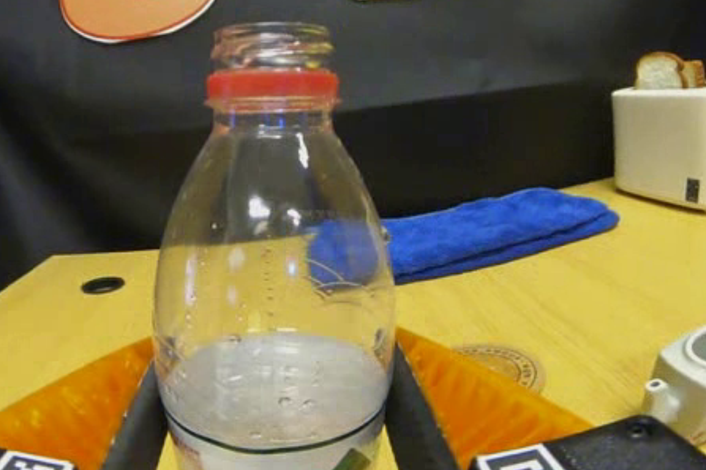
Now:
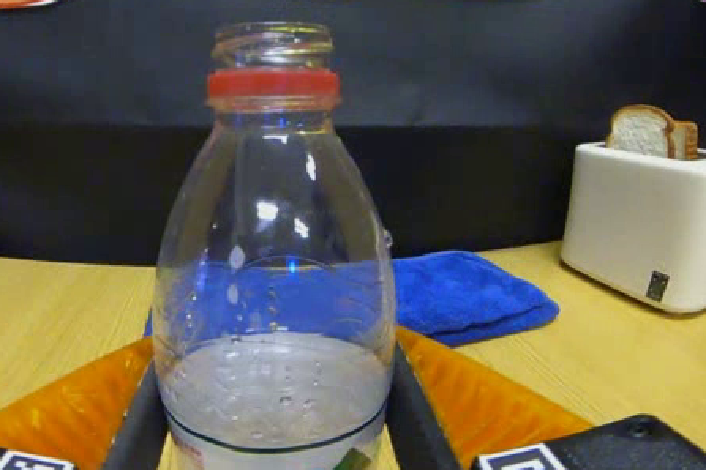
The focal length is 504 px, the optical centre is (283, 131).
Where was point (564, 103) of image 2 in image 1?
[598, 59]
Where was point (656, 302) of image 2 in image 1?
[694, 203]
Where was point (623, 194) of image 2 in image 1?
[652, 123]
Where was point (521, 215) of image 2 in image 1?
[582, 151]
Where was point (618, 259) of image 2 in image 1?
[658, 175]
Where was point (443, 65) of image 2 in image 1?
[499, 43]
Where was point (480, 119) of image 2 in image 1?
[535, 81]
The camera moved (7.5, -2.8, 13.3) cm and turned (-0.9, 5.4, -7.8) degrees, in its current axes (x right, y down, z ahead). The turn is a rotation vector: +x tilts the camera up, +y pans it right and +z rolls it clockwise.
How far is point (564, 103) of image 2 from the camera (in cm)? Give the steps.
Match in image 1: (598, 59)
Lens distortion: too large to triangulate
Depth ≈ 48.9 cm
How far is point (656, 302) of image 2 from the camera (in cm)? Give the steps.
Match in image 1: (694, 203)
Lens distortion: too large to triangulate
Depth ≈ 33.0 cm
